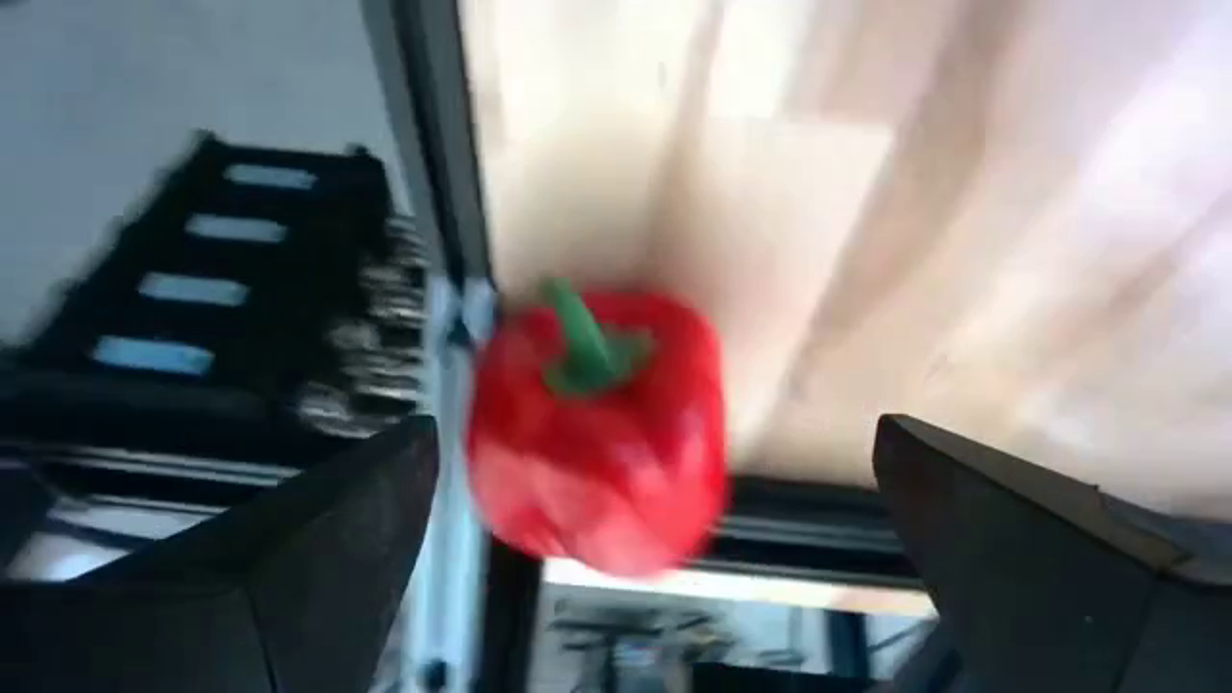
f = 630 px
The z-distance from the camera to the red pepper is 14.9 cm.
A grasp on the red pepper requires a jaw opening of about 6.4 cm.
